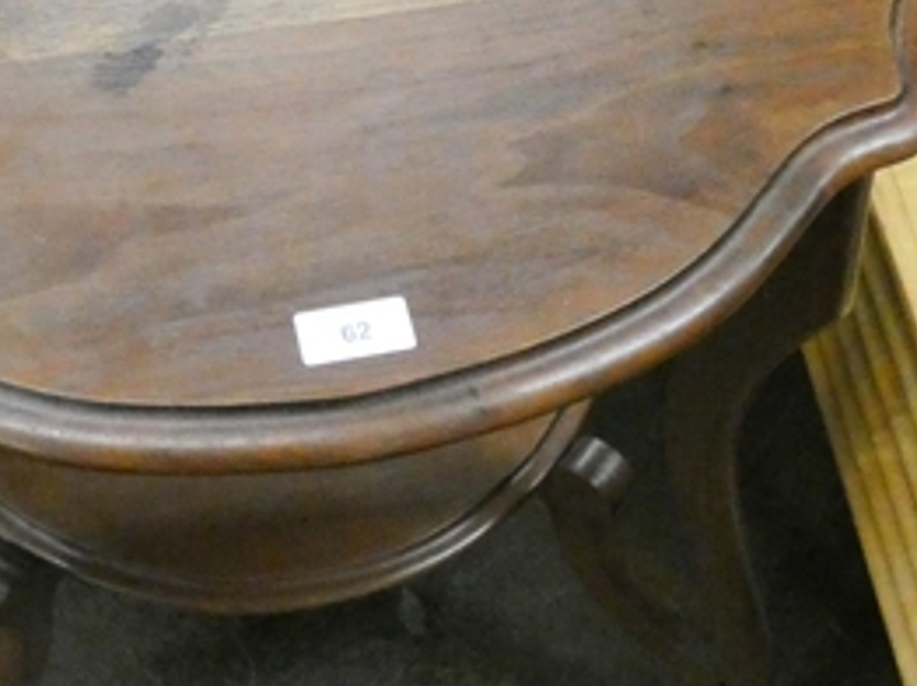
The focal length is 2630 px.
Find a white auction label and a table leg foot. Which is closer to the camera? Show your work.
White auction label: pixel (355, 330), depth ≈ 117.3 cm
Table leg foot: pixel (708, 495), depth ≈ 148.6 cm
Comparison: 117.3 < 148.6
Answer: white auction label
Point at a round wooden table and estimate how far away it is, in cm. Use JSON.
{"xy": [253, 5], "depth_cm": 127.7}
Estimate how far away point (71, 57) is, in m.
1.262
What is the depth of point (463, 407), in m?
1.158
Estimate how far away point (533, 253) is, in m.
1.195
